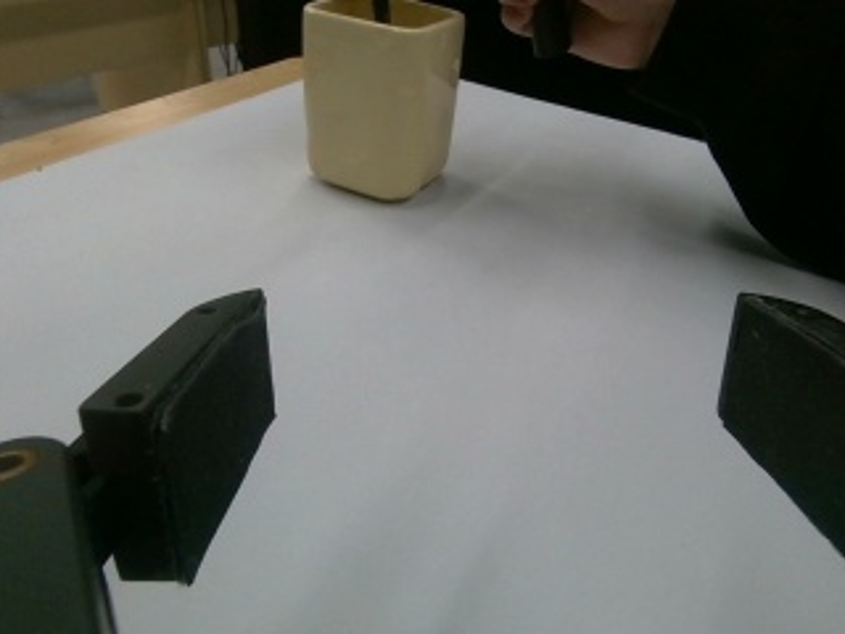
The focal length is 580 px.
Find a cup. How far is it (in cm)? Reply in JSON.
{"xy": [381, 70], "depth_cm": 33.0}
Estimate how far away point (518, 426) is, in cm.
24.9
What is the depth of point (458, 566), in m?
0.20
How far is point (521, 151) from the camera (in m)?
0.48
